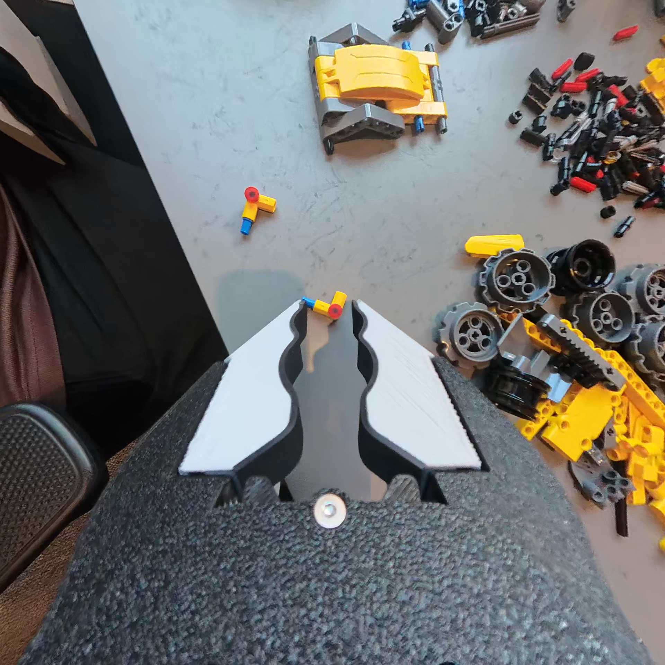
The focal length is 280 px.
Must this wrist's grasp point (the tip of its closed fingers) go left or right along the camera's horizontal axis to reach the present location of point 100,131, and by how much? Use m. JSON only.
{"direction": "left", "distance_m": 0.241}

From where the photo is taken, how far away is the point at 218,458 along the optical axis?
64mm

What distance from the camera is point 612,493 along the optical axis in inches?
6.63

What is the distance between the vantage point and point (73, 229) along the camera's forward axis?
0.780ft

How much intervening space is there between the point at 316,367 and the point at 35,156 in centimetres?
31.0

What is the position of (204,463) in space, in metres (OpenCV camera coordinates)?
(-0.029, 0.030, 0.064)

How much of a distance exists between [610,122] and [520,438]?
0.799ft

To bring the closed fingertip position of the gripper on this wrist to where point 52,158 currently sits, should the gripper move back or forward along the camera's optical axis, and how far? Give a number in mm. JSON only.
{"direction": "forward", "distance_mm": 75}

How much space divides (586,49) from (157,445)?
0.336m

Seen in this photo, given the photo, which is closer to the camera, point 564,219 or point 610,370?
point 610,370

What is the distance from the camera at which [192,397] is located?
0.080 metres

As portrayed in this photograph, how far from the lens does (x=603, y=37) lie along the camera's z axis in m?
0.195

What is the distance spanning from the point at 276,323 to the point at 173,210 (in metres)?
0.103

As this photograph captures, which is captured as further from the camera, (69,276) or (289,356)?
(69,276)

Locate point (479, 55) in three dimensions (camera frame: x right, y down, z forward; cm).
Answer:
(9.7, -18.2, 18.4)

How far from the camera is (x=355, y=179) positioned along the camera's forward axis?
171 mm

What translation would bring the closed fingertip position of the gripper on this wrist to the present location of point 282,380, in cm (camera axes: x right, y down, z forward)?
(-1.5, 2.9, -6.6)

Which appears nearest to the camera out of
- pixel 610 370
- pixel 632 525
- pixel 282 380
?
pixel 282 380

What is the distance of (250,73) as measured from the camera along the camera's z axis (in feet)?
0.546

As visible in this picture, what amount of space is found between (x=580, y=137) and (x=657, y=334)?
0.133 m

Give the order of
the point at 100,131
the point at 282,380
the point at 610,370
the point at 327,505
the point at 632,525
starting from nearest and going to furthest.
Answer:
the point at 327,505, the point at 282,380, the point at 610,370, the point at 632,525, the point at 100,131

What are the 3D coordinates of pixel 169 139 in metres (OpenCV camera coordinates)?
(-0.093, -0.110, 0.159)

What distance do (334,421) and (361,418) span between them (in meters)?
0.092

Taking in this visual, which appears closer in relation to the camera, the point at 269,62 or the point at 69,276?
the point at 269,62

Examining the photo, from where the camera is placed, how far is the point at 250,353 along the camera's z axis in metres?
0.098

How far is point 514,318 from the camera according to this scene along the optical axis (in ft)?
0.547

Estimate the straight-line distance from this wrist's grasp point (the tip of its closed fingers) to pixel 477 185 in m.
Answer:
0.126
